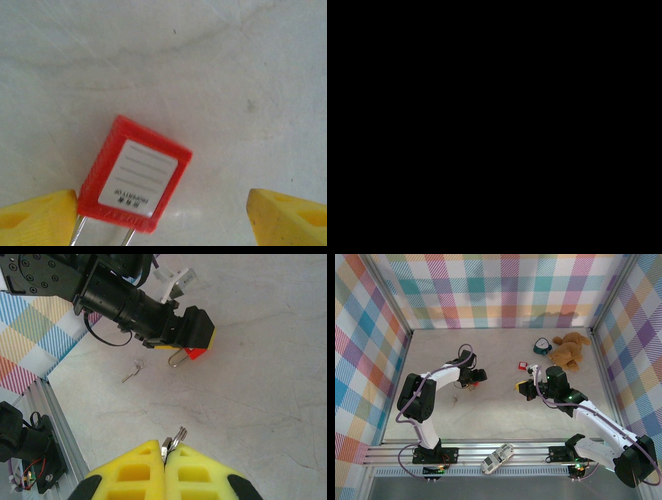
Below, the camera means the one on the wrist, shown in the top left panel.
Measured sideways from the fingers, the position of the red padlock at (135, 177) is 0.012 meters to the left.
